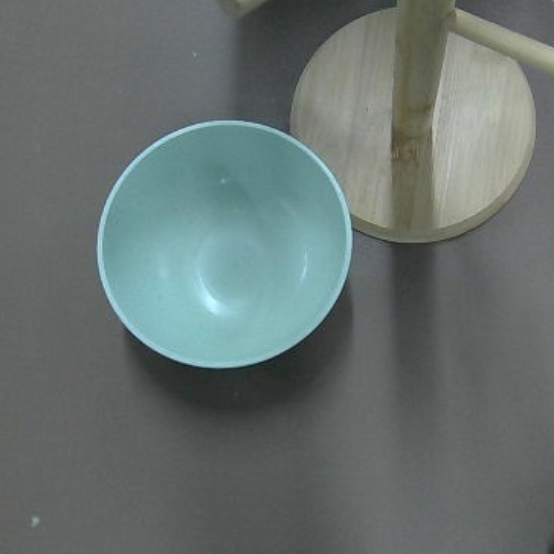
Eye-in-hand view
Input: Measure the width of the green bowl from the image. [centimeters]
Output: 13.4 centimeters
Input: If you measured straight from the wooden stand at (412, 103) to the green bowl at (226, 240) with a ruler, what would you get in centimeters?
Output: 13.8 centimeters
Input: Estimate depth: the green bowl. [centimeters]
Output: 42.7 centimeters
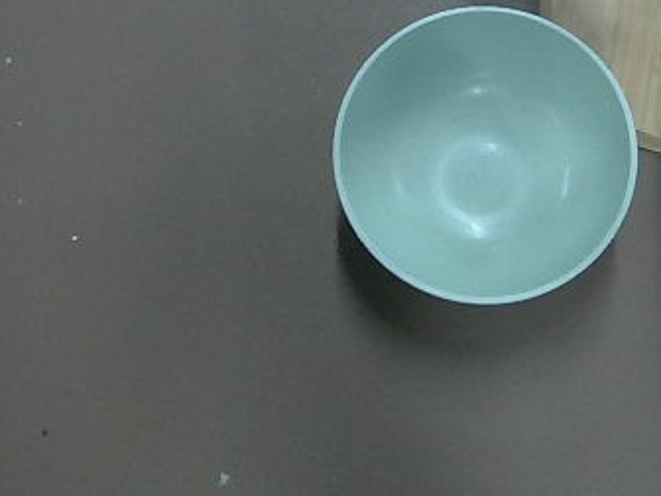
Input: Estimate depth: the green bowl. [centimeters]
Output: 45.6 centimeters
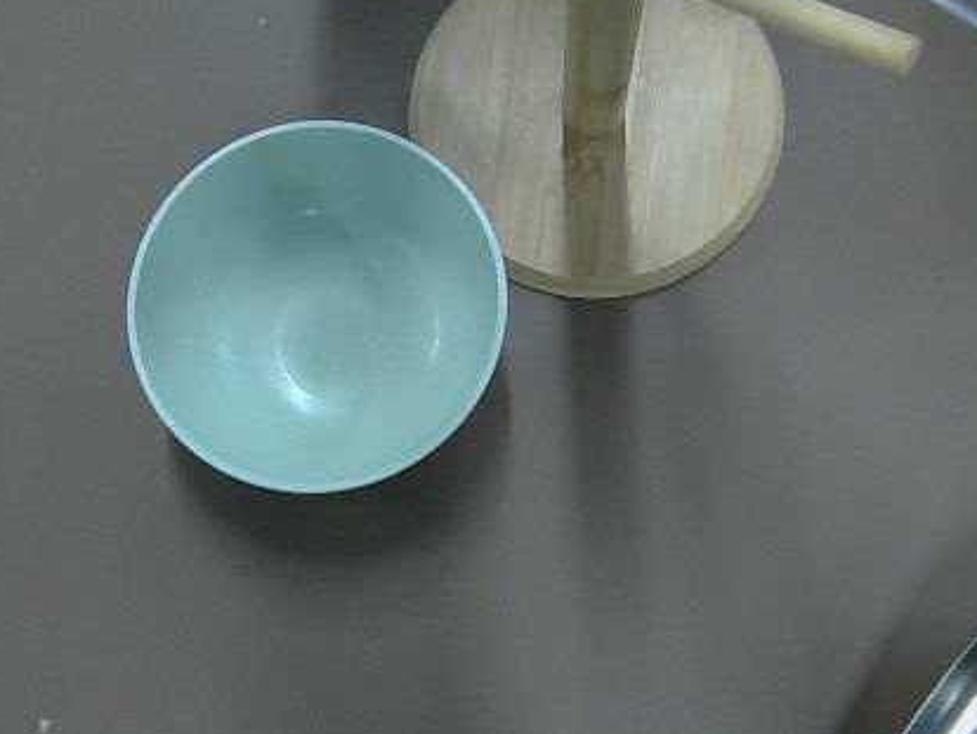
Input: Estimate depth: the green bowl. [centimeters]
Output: 43.8 centimeters
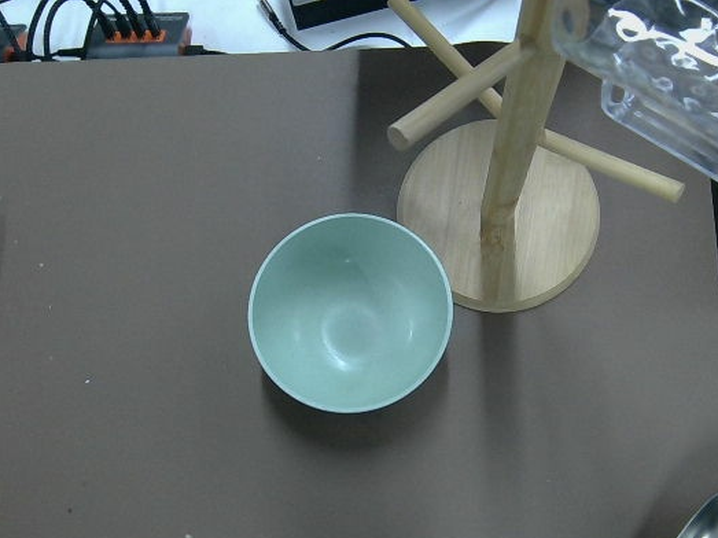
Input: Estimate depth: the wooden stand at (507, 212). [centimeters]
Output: 44.9 centimeters
